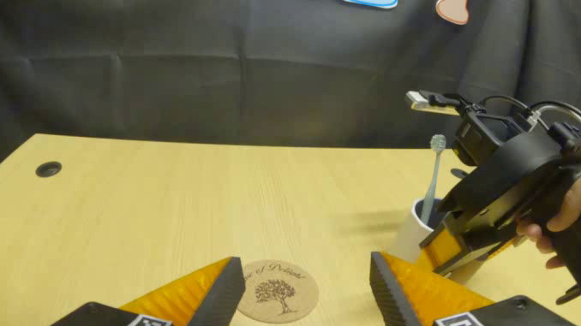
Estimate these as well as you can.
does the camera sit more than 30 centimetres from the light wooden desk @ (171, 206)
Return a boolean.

True

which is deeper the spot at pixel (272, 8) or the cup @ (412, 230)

The spot at pixel (272, 8)

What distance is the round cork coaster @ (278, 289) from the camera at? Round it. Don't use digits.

Thirty centimetres

